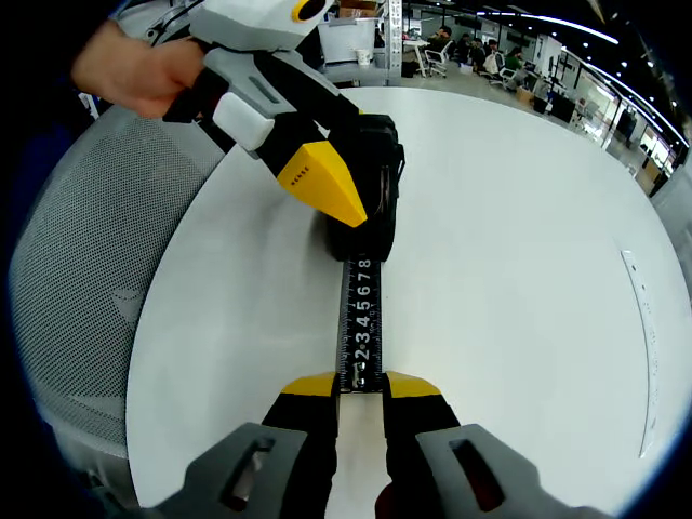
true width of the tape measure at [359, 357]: 23 mm
